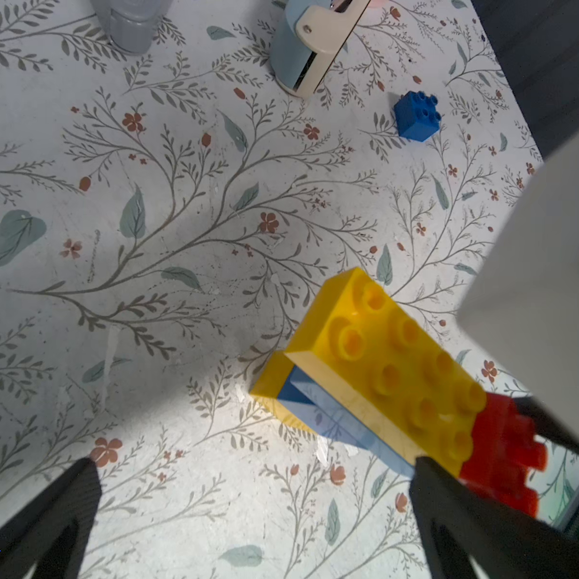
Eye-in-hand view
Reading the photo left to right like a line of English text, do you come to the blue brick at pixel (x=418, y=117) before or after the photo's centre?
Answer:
After
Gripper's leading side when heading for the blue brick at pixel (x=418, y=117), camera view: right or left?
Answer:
Right
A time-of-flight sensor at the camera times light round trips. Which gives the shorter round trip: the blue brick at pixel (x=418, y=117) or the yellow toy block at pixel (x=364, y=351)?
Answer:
The yellow toy block
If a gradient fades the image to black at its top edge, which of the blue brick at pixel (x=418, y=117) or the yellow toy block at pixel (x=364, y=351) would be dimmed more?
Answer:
The blue brick
